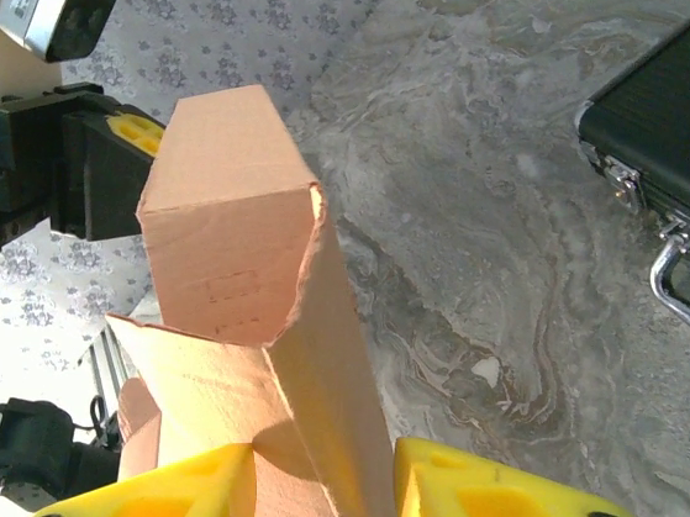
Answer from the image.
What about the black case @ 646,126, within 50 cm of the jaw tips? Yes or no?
yes
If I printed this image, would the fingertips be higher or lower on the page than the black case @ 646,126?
lower
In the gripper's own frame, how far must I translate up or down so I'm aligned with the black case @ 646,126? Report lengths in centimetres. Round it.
up 4 cm
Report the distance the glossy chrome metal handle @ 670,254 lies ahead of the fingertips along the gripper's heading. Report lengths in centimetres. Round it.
approximately 18 cm
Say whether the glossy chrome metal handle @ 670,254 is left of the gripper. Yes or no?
no
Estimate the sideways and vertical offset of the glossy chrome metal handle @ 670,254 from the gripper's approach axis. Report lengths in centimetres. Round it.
right 20 cm, down 3 cm
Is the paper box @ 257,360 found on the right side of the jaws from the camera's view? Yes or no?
no
